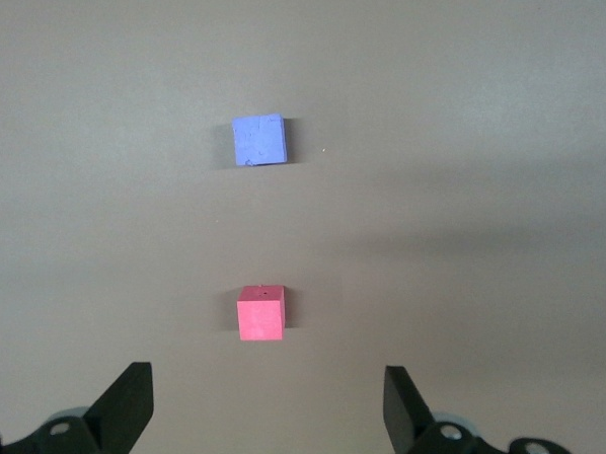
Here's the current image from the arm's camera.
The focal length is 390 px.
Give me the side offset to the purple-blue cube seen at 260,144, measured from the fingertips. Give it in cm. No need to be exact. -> left by 3 cm
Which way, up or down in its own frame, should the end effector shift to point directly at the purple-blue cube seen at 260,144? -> up
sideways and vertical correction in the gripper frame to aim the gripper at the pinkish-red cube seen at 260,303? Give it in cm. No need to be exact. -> left by 4 cm, down by 6 cm
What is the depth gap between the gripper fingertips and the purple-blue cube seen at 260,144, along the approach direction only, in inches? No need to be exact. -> 13 in
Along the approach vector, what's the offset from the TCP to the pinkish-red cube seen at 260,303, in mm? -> 372 mm
